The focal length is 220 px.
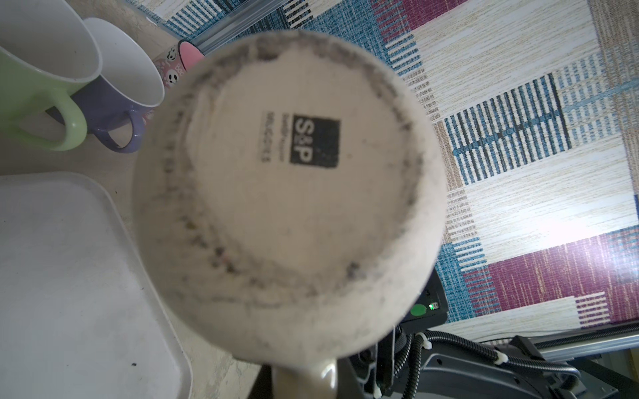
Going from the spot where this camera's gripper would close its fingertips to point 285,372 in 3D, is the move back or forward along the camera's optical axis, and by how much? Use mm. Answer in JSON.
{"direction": "back", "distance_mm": 37}

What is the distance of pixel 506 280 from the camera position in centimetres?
54.1

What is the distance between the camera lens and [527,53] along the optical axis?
1.506 feet

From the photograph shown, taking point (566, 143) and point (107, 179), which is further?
point (566, 143)

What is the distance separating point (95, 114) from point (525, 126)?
2.417 feet

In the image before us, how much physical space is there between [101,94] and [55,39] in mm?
47

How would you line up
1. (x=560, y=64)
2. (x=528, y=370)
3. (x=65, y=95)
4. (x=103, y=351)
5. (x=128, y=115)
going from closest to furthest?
(x=65, y=95), (x=103, y=351), (x=128, y=115), (x=528, y=370), (x=560, y=64)

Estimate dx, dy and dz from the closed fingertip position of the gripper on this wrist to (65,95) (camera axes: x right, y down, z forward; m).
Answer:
(-0.190, -0.122, 0.079)

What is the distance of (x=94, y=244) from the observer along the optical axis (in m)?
0.222

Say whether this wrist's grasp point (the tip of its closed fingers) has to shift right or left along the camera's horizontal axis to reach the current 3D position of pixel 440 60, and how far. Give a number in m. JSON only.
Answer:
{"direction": "right", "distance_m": 0.292}

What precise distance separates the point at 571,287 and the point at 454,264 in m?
0.242

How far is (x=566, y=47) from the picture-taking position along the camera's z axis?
447 mm

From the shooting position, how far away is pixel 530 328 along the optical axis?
1.769 ft

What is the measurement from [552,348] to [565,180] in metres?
0.353

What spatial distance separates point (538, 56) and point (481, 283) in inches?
19.07

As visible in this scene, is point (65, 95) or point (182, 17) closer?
point (65, 95)

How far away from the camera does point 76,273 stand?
0.203m

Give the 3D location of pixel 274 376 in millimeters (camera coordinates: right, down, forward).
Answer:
(-9, 46, 60)

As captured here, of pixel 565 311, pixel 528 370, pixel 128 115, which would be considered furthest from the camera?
pixel 565 311

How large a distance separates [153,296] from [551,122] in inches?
30.13

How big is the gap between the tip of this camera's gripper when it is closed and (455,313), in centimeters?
65.4

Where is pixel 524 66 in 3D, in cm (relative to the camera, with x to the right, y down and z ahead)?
(44.8, -24.6, 46.3)

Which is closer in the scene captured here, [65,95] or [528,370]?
[65,95]

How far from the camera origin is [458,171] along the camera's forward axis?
1.731 feet

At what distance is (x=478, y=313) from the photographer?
563mm

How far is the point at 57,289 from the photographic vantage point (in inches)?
7.45

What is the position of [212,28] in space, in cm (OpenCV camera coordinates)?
(-24.0, -38.8, 56.0)
